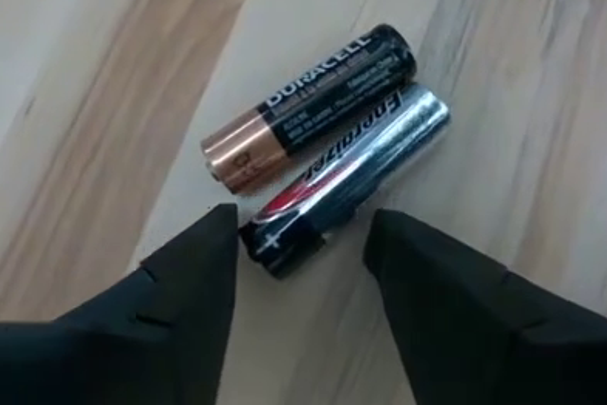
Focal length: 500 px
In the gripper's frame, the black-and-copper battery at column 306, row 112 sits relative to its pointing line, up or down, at 2.6 cm up.
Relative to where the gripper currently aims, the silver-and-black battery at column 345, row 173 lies 0.6 cm to the right and 1.5 cm up.
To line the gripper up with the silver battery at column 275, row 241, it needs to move 0.8 cm to the left.
